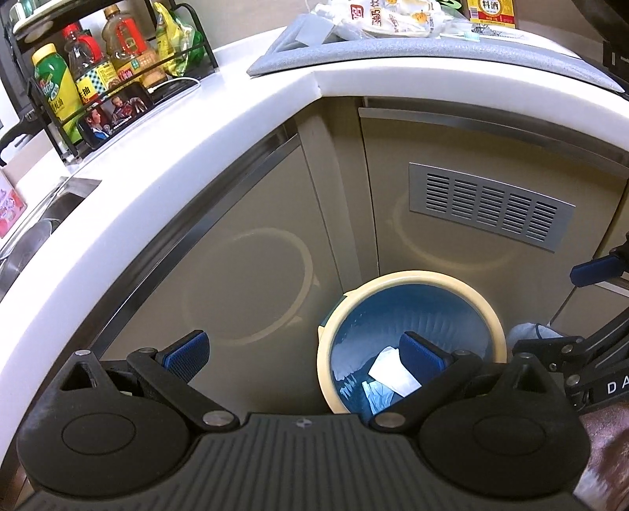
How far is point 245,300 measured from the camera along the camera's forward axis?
322 millimetres

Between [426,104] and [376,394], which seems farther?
[376,394]

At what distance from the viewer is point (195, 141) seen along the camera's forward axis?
21.4 centimetres

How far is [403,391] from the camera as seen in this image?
573mm

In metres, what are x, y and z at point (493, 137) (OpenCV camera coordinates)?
(0.206, -0.139, 0.252)

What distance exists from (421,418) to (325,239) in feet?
1.265

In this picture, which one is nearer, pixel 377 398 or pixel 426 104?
pixel 426 104

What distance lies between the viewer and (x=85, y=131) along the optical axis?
15.47 inches

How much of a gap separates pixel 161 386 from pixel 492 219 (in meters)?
0.399

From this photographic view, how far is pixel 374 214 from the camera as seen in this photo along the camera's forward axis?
454mm

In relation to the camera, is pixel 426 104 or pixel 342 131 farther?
pixel 342 131

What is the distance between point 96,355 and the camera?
18.2 centimetres

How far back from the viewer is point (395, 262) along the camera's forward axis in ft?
1.682

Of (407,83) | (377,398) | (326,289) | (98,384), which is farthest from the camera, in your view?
(377,398)

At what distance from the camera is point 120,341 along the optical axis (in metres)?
0.201

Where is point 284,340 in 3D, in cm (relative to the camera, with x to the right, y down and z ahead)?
(-3.1, 11.0, 41.0)

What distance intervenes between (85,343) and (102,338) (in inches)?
0.65

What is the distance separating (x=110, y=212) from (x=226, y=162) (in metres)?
0.108

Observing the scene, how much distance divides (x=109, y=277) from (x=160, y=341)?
0.086 meters

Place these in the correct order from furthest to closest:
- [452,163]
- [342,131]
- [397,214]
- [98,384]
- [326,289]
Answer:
[326,289] > [397,214] > [342,131] > [452,163] > [98,384]

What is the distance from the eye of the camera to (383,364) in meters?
0.620

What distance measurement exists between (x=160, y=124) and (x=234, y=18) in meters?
0.395

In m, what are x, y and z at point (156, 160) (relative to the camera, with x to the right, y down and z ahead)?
(-0.127, -0.087, 0.215)
